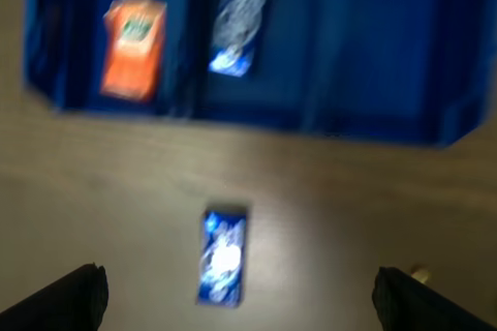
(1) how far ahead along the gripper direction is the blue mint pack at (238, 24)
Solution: around 20.7 centimetres
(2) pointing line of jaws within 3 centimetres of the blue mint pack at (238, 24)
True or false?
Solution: false
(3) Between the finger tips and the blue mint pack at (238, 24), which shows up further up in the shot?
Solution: the blue mint pack at (238, 24)
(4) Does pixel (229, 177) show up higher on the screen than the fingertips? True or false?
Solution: true
